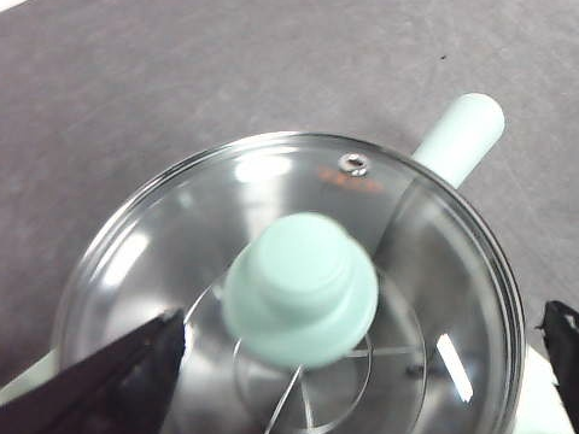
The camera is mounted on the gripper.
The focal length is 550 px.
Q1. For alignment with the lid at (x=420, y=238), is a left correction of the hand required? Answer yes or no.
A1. no

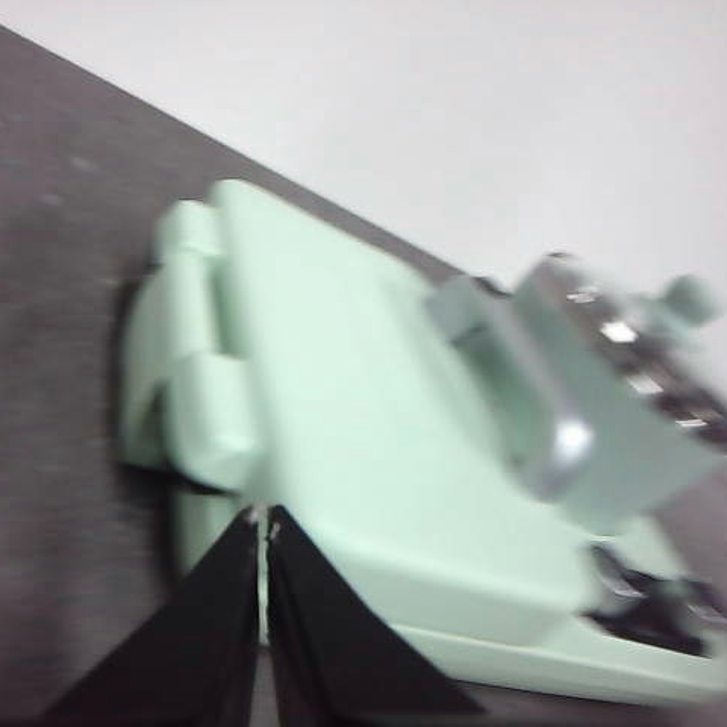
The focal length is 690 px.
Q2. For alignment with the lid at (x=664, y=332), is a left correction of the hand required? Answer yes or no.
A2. no

